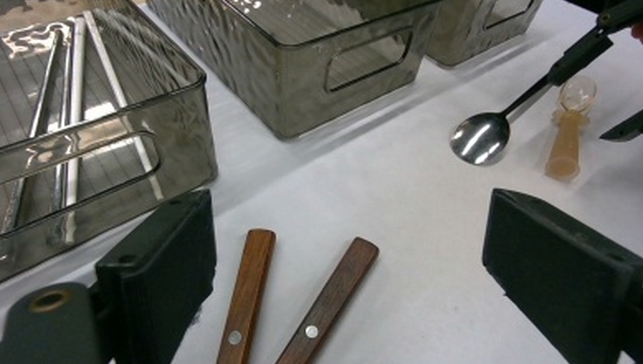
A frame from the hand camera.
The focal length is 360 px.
1. Point column 19, row 158 — depth, in inches? Tell me briefly.
Roughly 5.7 inches.
2. Point column 275, row 27 — depth, in inches? Tell me briefly.
Roughly 14.4 inches.
3. Point column 640, row 325 — depth, in inches? Tell me briefly.
Roughly 2.4 inches.
4. Point column 419, row 331 — depth, in inches? Tell me briefly.
Roughly 7.3 inches.
